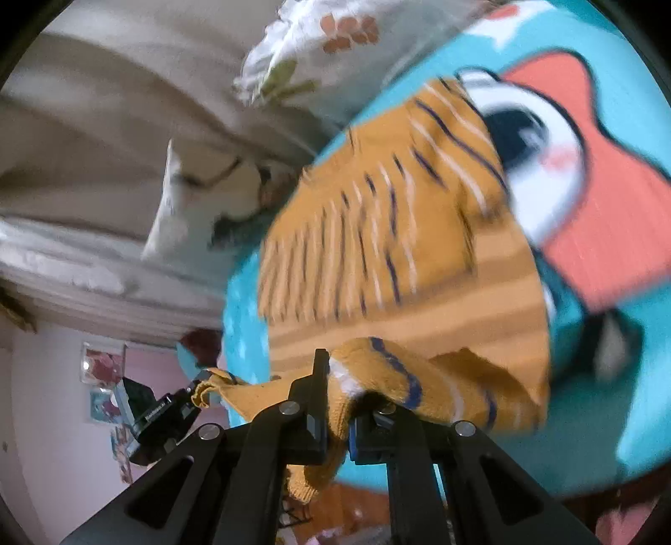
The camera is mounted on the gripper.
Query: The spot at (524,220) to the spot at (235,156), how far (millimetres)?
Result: 451mm
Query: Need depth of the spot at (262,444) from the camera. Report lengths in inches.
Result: 2.3in
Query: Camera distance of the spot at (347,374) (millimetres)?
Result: 88mm
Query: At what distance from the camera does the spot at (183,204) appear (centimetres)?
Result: 41.2cm
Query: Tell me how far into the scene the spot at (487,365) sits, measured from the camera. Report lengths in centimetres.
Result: 15.0cm
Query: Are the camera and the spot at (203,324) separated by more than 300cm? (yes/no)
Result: no
